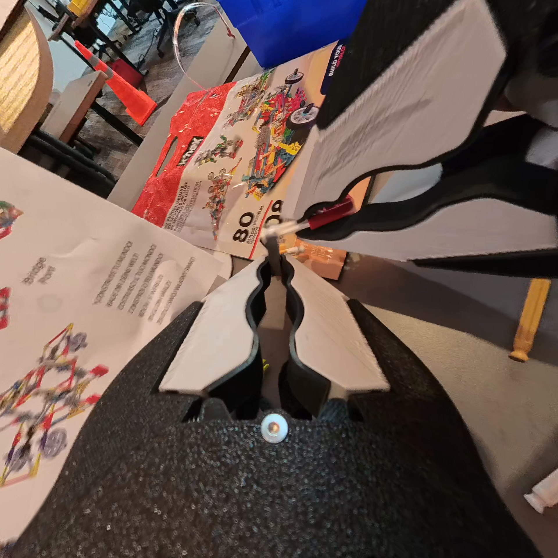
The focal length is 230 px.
Q1. How far away does the worktop at pixel (452,377) sit from the point where this was shot?
A1. 0.124 meters

Q2. How far back from the lens is the spot at (304,64)?
A2. 0.251 meters

Q3. The spot at (116,302) is how far from the camera?
A3. 0.078 meters

